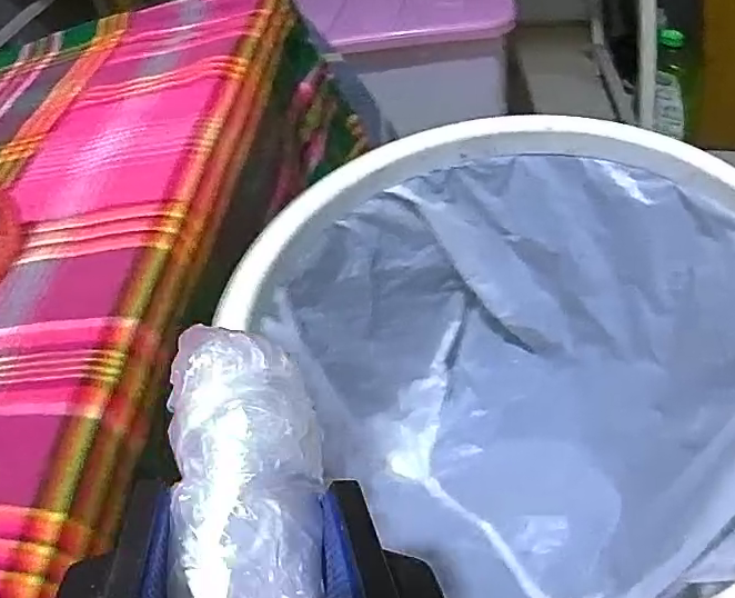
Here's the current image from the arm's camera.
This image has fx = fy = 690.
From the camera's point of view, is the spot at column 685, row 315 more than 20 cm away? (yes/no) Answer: yes
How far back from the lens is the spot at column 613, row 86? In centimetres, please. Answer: 115.6
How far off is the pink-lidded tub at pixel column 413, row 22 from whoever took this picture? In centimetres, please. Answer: 82.4
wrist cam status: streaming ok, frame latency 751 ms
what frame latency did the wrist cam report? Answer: 751 ms
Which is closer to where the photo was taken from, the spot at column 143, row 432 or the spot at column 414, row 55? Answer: spot at column 143, row 432
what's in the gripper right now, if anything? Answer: a crumpled clear plastic bundle
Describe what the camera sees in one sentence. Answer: A gripper holds a crumpled clear plastic bundle by a round white-rimmed bin with a grey liner, next to a surface covered in bright pink plaid cloth, with a pink-lidded tub and a green-capped bottle behind.
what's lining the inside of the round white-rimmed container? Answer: a grey plastic bag
